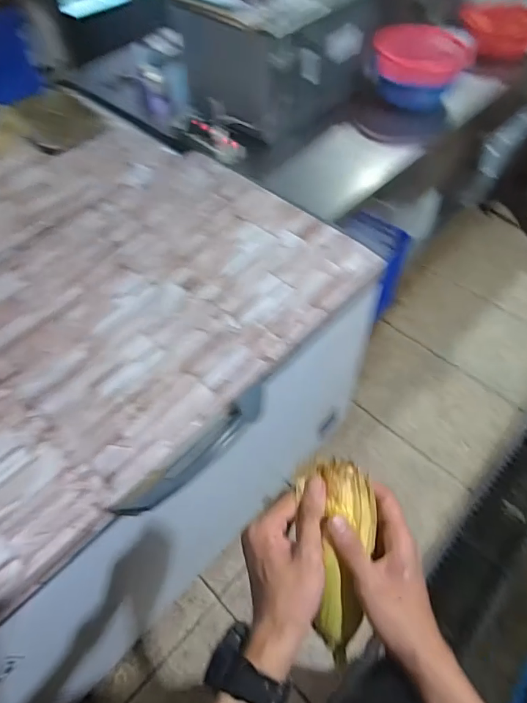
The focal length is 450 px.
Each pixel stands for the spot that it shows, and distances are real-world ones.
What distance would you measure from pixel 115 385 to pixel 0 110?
0.997m

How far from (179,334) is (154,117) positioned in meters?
0.872

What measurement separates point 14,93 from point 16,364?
187.1cm

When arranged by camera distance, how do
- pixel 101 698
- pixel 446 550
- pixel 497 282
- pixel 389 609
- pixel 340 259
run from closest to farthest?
1. pixel 389 609
2. pixel 340 259
3. pixel 101 698
4. pixel 446 550
5. pixel 497 282

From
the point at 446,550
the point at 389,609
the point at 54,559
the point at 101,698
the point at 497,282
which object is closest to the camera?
the point at 389,609

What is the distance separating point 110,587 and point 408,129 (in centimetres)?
140.4

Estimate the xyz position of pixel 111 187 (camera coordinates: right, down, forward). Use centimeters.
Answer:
(-37.8, -40.8, 110.0)

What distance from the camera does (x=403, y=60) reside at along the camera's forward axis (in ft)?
4.098

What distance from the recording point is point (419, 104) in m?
1.274

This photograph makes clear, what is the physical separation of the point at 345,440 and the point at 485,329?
0.828 metres

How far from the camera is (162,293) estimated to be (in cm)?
91.1

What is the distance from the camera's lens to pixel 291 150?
124.9 centimetres

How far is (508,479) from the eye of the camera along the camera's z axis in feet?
5.075

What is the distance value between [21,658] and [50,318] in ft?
1.911

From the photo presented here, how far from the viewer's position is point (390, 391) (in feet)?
5.660

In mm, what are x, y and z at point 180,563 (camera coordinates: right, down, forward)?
(-240, 609, 1310)

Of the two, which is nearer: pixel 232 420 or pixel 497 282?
pixel 232 420

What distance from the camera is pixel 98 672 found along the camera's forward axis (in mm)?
1173

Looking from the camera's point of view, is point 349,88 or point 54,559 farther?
point 349,88

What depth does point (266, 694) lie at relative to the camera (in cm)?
34.6

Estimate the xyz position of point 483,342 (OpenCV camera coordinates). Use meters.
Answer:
(0.916, -0.037, 1.848)

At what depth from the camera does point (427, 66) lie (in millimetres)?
1236

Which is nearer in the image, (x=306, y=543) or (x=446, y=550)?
(x=306, y=543)
